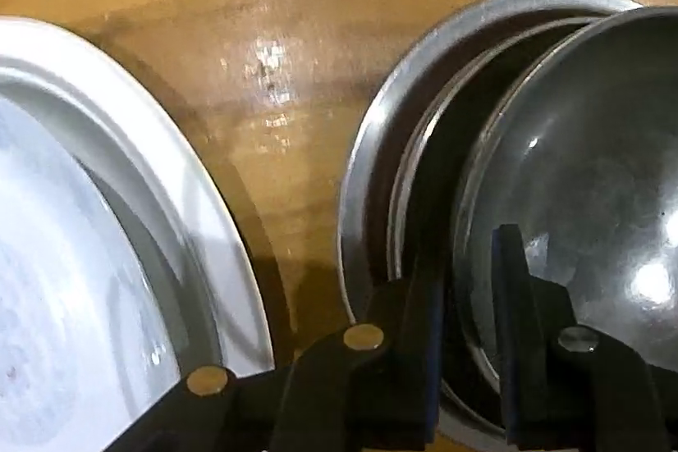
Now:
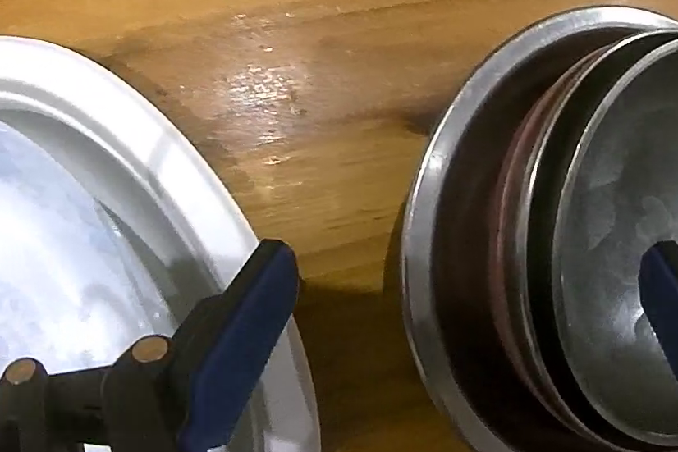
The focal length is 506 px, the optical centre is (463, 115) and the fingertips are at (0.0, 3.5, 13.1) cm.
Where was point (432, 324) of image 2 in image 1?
[364, 280]
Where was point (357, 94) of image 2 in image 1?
[322, 67]
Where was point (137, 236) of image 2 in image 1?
[120, 198]
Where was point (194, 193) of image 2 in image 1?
[168, 159]
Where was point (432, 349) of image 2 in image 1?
[365, 304]
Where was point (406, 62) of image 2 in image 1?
[370, 37]
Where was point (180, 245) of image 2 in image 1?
[156, 206]
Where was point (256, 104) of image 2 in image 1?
[229, 77]
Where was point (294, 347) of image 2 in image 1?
[250, 295]
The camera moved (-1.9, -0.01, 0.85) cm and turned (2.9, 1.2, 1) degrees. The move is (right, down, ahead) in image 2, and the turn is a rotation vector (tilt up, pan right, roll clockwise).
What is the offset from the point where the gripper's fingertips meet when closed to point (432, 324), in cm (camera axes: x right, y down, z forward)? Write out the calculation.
In image 1: (364, 280)
Lens distortion: small
Corrected for the turn = (364, 280) rotated by (-2.9, -1.2, -1) degrees = (354, 311)
Parallax in x = 354 − 432 = -78 px
Pixels from centre = 354 − 463 = -109 px
Depth = (focal length × move right − pixels from centre × move ahead) ÷ parallax = (506 × (-1.9) − (-109) × 0.85) ÷ (-78) = (-961.4 − (-92.65)) ÷ (-78) = -868.75 ÷ (-78) = 11.1 cm
Right of the camera ≈ -0.7 cm
Down from the camera ≈ 4.9 cm
From the fingertips = (right, down, depth) − fingertips = (-0.7, 4.9, 11.1) − (0.0, 3.5, 13.1) = (-0.7, 1.4, -2.0) cm
Between the fingers? yes
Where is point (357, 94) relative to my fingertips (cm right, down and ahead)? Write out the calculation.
In image 1: (322, 67)
Lens distortion: small
Corrected for the turn = (322, 67) rotated by (-2.9, -1.2, -1) degrees = (310, 95)
Parallax in x = 310 − 357 = -47 px
Pixels from centre = 310 − 463 = -153 px
Depth = (focal length × move right − pixels from centre × move ahead) ÷ parallax = (506 × (-1.9) − (-153) × 0.85) ÷ (-47) = (-961.4 − (-130.05)) ÷ (-47) = -831.35 ÷ (-47) = 17.7 cm
Right of the camera = (x − centre x) × depth ÷ focal length = (357 − 463) × 17.7 ÷ 506 = -3.7 cm
Down from the camera = (y − centre y) × depth ÷ focal length = (94 − 115) × 17.7 ÷ 506 = -0.7 cm
From the fingertips = (right, down, depth) − fingertips = (-3.7, -0.7, 17.7) − (0.0, 3.5, 13.1) = (-3.7, -4.2, 4.6) cm
Between the fingers? no
